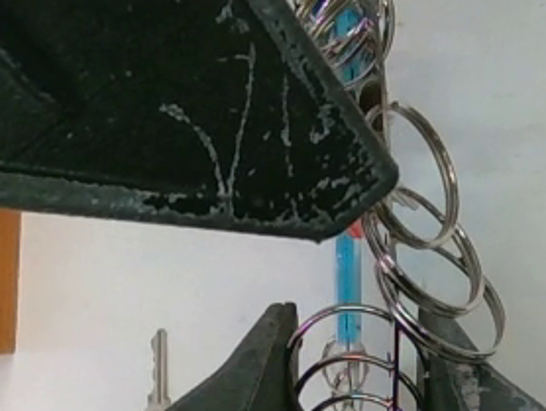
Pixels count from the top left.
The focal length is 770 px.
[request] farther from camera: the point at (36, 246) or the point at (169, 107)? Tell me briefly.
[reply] That would be the point at (36, 246).
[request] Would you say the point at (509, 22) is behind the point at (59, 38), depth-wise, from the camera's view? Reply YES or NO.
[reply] YES
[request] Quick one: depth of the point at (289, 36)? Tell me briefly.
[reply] Depth: 8.0 centimetres.
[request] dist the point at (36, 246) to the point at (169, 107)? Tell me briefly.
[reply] About 33.9 centimetres apart.
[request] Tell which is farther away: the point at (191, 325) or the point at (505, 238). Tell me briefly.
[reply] That's the point at (191, 325).
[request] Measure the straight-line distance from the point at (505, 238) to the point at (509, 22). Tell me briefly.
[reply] Roughly 6.4 centimetres in a straight line.
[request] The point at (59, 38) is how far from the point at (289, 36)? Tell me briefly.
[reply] They're about 2.2 centimetres apart.
